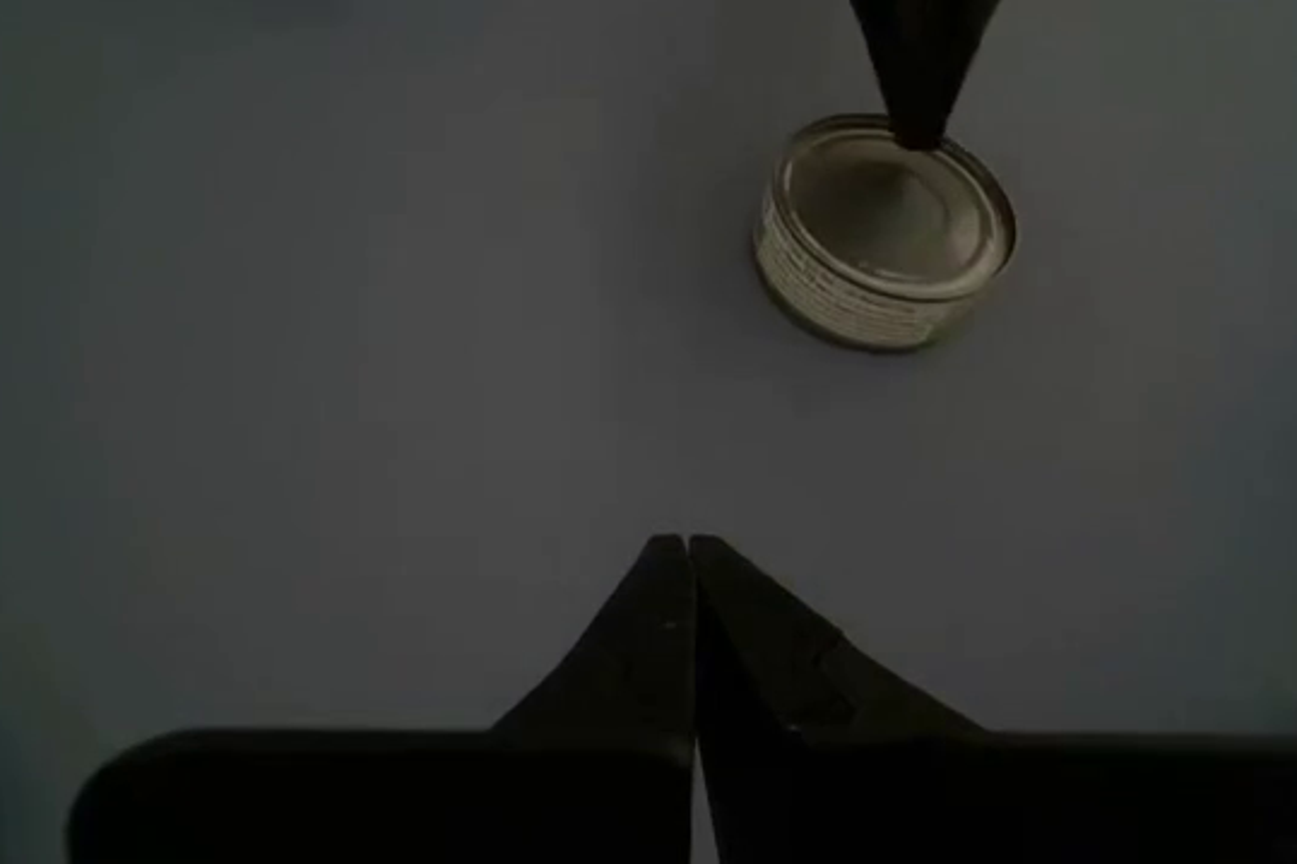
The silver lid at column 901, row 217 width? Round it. 8cm
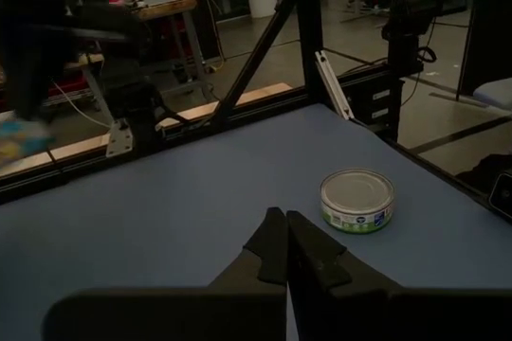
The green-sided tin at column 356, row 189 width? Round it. 8cm
